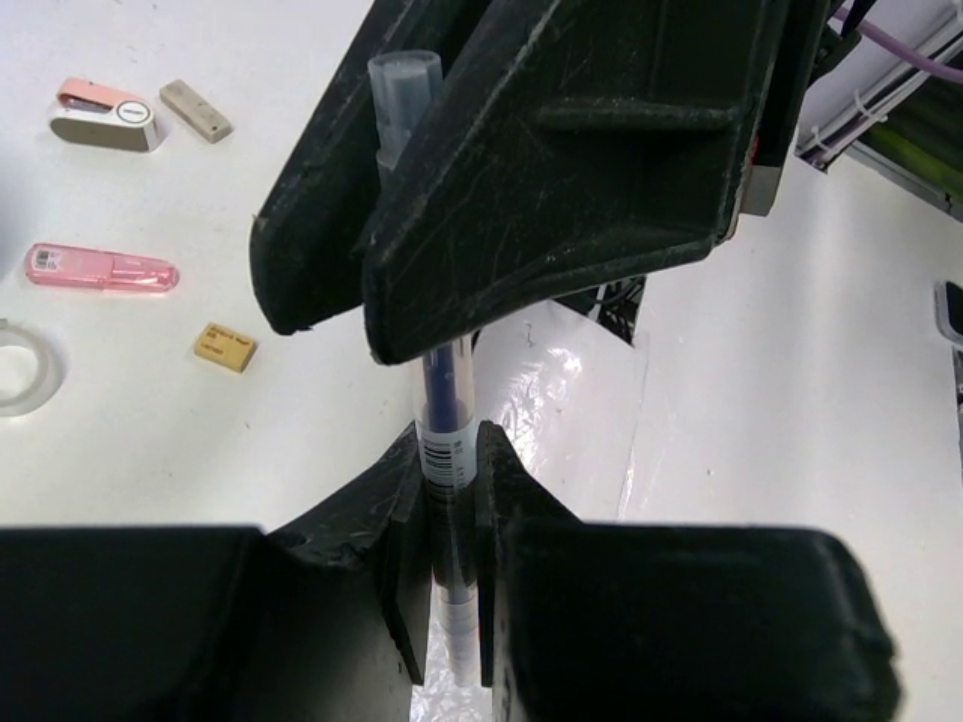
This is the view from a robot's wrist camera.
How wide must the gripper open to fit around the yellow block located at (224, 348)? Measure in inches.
0.9 inches
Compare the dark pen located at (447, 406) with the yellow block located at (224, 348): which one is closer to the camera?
the dark pen
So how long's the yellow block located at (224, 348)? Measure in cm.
3.5 centimeters
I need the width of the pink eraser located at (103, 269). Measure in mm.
26 millimeters
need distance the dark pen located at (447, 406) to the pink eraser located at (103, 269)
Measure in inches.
15.0 inches
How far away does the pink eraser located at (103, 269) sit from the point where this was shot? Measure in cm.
38.2 centimeters
